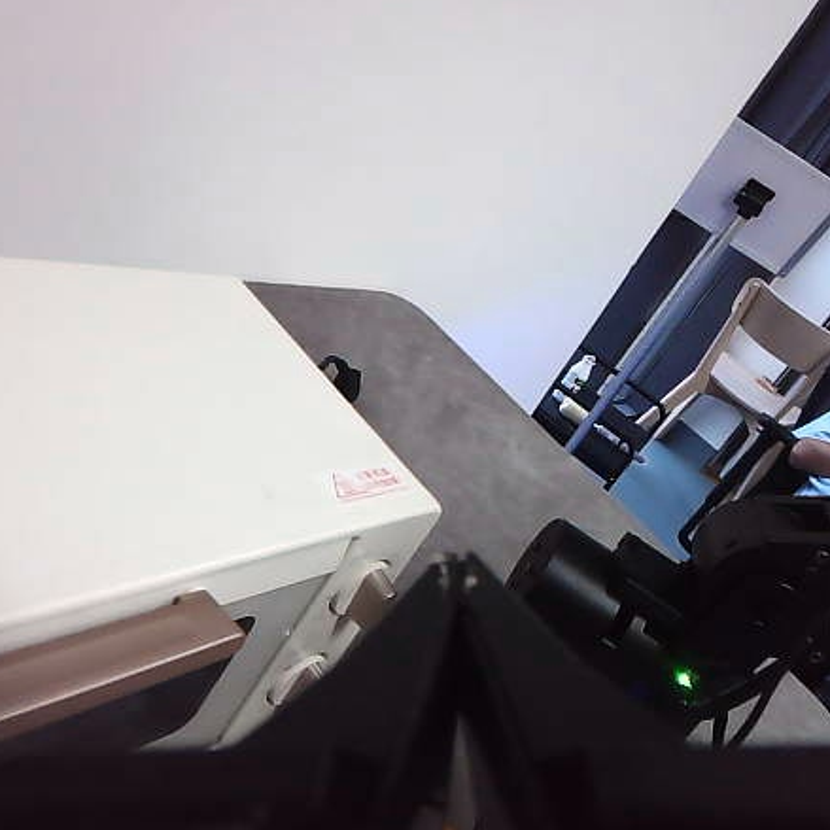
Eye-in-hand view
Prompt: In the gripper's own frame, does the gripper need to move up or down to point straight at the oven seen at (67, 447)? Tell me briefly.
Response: Shift down.

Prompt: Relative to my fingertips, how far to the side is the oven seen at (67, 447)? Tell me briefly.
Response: Best guess: 149 mm to the left.

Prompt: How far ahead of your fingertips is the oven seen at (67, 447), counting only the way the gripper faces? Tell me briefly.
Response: I'd say 196 mm.

